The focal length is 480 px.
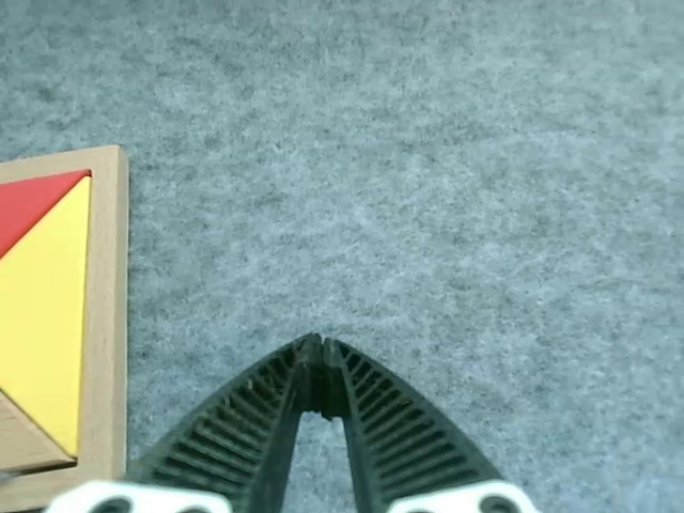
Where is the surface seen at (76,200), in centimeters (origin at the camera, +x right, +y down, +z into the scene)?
(-9.8, -2.0, 17.0)

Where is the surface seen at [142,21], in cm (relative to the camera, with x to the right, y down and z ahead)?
(-9.2, -10.3, 21.1)

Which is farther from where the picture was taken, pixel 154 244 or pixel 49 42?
pixel 49 42

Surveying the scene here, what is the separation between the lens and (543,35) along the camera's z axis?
19.8 cm

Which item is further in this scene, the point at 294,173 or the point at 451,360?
the point at 294,173

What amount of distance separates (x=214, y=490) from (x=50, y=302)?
11.0 centimetres

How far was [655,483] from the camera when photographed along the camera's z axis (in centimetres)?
13.7

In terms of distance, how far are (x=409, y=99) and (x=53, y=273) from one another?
0.464 ft

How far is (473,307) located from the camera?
6.21 inches

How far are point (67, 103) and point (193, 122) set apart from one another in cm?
5.5

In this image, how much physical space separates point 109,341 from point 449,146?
13.4 centimetres

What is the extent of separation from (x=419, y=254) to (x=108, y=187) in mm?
113

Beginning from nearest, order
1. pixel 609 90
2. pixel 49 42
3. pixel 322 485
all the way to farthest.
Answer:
pixel 322 485 < pixel 609 90 < pixel 49 42

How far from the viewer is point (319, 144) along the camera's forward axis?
0.18m

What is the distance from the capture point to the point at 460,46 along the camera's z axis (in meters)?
0.20

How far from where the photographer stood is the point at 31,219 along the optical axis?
168 mm

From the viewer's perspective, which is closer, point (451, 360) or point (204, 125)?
point (451, 360)

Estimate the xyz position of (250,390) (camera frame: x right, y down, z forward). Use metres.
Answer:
(-0.022, 0.028, 0.102)

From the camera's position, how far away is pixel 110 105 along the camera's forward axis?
196 millimetres

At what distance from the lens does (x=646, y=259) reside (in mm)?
161

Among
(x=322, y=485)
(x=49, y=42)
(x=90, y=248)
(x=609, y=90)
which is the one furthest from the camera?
(x=49, y=42)

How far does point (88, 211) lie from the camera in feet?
0.55

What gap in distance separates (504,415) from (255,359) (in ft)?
0.26
